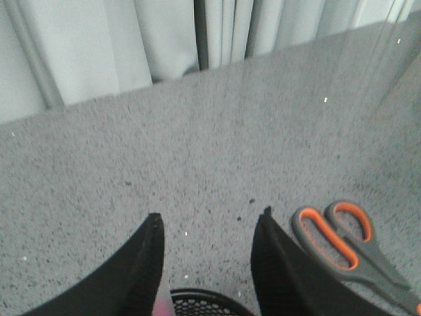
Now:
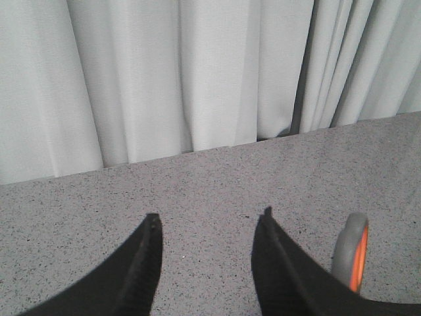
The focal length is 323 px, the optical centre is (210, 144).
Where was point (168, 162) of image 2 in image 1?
[21, 124]
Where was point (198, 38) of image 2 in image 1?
out of view
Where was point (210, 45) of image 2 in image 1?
out of view
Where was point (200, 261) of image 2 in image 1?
[52, 260]
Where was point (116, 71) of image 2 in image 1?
out of view
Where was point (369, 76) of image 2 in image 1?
out of view
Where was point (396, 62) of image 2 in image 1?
out of view
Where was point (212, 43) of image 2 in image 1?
out of view
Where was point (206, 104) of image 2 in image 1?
[59, 35]
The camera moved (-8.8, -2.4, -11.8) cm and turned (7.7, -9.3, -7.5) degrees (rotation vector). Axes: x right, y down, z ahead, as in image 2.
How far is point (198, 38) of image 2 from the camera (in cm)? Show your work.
Match in image 1: out of view, so can't triangulate
Depth ~ 47.1 cm
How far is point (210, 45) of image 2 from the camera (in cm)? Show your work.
Match in image 1: out of view, so can't triangulate
Depth ~ 47.5 cm
